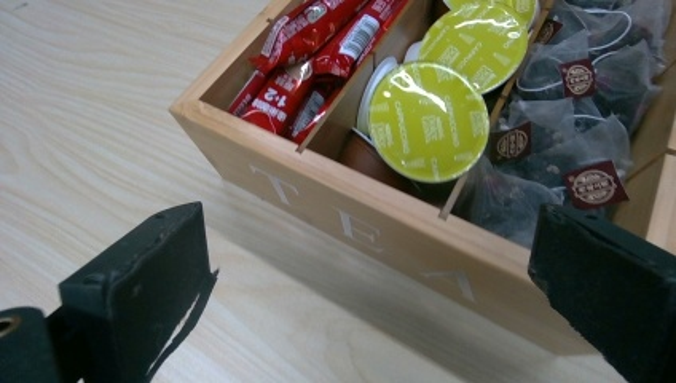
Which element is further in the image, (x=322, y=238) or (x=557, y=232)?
(x=322, y=238)

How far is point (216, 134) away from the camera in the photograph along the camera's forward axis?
0.574 feet

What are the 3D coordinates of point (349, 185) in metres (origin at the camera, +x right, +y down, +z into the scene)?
(0.005, -0.002, 0.150)

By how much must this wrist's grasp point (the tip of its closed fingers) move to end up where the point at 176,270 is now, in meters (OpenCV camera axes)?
(-0.043, 0.010, -0.040)

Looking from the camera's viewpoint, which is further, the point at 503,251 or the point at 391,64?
the point at 391,64

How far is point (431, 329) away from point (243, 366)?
105mm

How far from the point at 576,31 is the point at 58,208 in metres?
0.355

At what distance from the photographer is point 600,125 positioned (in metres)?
0.154

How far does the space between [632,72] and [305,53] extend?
0.550 feet

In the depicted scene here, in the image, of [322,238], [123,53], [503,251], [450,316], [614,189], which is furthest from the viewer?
[123,53]

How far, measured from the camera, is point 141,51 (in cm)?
32.2

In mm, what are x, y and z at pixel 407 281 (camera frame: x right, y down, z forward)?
(41, 53, 202)

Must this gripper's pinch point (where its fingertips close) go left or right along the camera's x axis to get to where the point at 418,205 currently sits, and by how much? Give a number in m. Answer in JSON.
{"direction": "right", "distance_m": 0.024}

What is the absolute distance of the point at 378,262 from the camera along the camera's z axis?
0.685 ft

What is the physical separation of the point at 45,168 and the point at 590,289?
1.133ft

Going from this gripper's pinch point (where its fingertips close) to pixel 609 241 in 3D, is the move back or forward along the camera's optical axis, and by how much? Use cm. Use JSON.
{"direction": "back", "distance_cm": 4.4}

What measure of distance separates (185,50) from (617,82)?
323mm

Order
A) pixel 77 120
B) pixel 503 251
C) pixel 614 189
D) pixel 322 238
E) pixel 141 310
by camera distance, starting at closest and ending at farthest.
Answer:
pixel 141 310 < pixel 503 251 < pixel 614 189 < pixel 322 238 < pixel 77 120

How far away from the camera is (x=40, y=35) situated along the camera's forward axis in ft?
1.150

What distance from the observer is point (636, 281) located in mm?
63

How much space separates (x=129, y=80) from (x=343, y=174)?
0.847 ft

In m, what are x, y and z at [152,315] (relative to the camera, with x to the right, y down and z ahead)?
(-0.035, 0.024, 0.066)

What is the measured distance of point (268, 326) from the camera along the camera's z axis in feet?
0.650

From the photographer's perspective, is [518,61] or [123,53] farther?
[123,53]

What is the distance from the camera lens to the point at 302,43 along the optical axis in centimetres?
19.3

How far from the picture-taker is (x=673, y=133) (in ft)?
0.479

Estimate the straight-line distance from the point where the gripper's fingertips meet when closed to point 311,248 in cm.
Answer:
11.2
